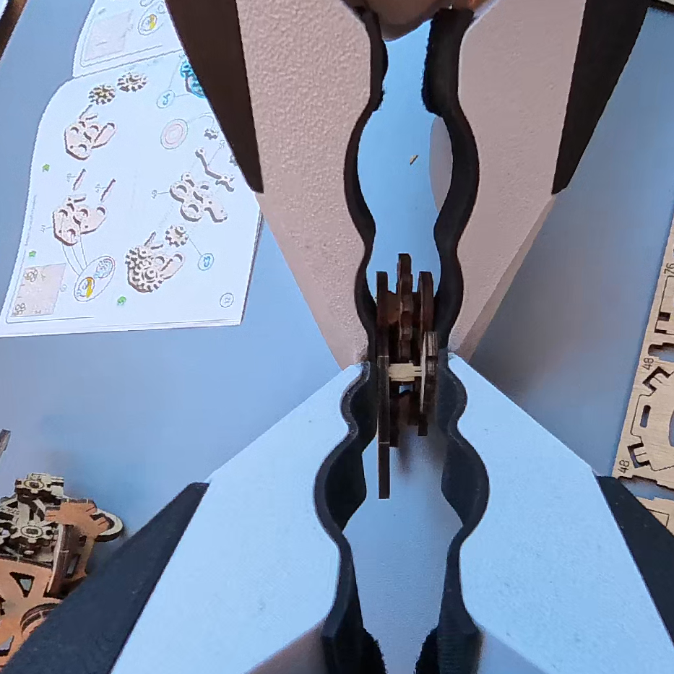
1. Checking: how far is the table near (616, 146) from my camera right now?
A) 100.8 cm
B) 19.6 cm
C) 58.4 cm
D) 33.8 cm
B)
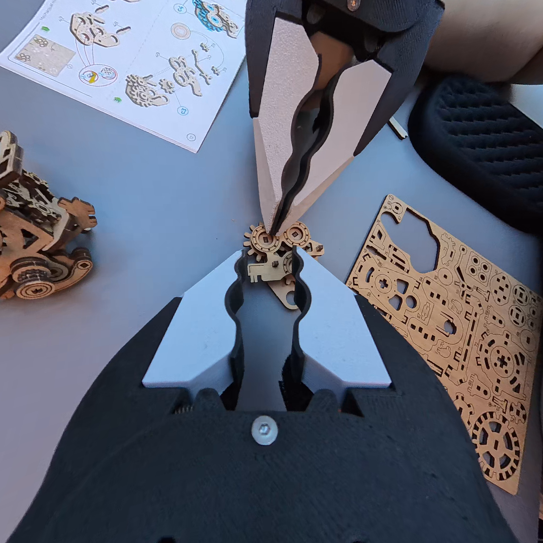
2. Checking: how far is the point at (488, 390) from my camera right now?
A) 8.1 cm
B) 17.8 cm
B)
